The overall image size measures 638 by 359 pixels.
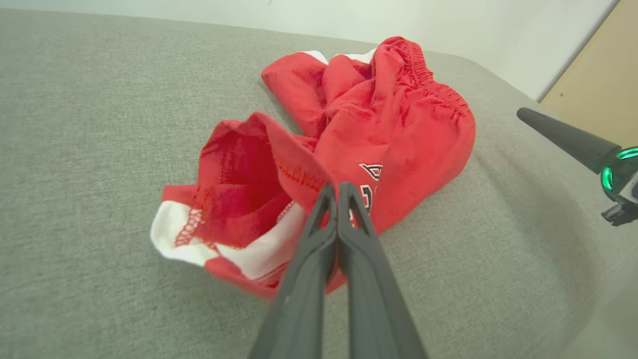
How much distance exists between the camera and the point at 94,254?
0.479 feet

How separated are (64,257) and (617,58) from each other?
1556 millimetres

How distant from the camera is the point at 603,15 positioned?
1007mm

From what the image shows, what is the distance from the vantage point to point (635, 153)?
0.191 metres

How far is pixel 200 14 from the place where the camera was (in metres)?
0.533

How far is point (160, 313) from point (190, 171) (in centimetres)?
8.8

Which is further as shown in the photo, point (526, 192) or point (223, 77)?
point (526, 192)

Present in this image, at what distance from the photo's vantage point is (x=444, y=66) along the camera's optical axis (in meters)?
0.561

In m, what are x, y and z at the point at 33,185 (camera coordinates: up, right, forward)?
(-0.003, -0.156, 0.158)

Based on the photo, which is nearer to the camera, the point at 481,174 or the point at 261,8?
the point at 481,174

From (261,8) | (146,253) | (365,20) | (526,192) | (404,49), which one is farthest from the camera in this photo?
(365,20)

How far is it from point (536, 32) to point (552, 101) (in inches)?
17.92

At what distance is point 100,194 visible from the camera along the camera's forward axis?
0.166m

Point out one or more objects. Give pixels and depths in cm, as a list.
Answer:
- grey cushion (70, 135): 18.5 cm
- red shorts (381, 118): 23.9 cm

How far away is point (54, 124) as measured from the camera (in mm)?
187

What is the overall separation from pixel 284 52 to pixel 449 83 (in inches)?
11.44

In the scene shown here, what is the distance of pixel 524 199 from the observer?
299 millimetres

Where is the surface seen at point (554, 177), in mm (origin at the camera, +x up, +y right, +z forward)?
(2, 307, 356)
